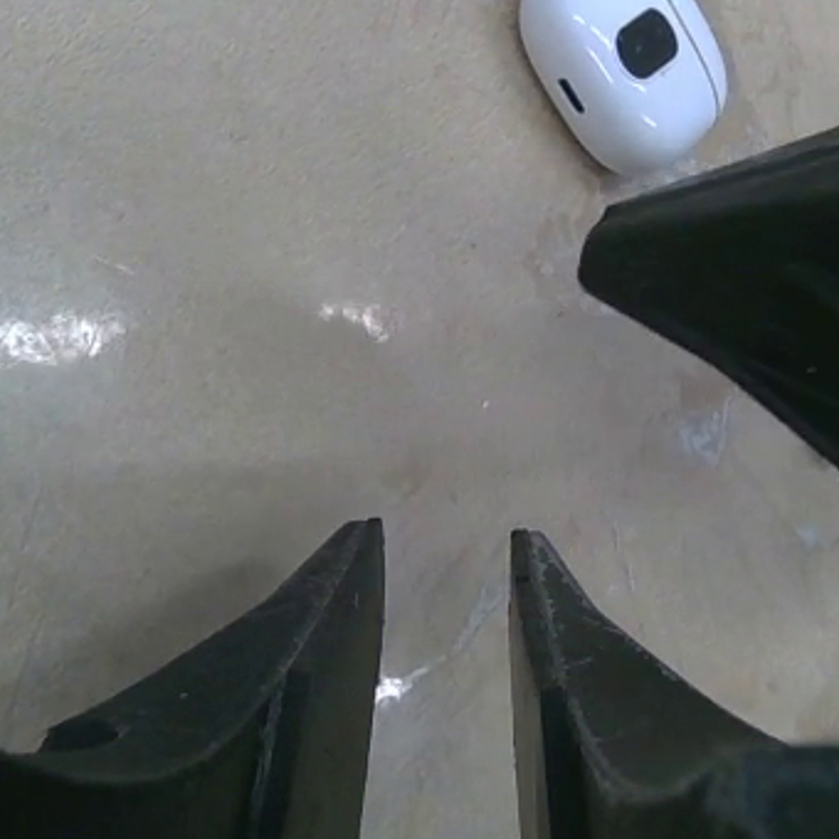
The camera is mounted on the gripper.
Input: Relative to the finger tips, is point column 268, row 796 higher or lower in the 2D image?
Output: Point column 268, row 796 is lower in the 2D image.
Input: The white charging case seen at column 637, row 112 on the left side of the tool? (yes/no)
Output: No.
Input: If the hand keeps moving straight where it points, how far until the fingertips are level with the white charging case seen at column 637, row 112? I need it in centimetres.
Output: 10.9 centimetres more.
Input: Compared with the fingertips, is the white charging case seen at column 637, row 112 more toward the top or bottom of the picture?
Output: The white charging case seen at column 637, row 112 is closer to the top edge than the fingertips.
